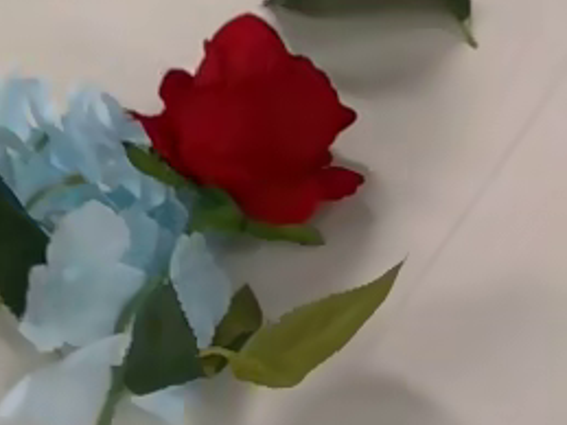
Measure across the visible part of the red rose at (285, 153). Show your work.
True size ≈ 7.3 cm
Edges: (195, 74), (337, 198)
Apparent size = √((337 − 195)² + (198 − 74)²) = 189 px
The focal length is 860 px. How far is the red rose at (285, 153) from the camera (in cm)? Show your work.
Distance = focal length × true size / apparent size = 860 × 7.3 / 189 = 33.2 cm
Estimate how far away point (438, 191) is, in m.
0.347
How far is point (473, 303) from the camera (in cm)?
31.8
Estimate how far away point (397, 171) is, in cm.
36.0
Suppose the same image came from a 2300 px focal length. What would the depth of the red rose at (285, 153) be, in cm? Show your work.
Distance = focal length × true size / apparent size = 2300 × 7.3 / 189 = 88.8 cm
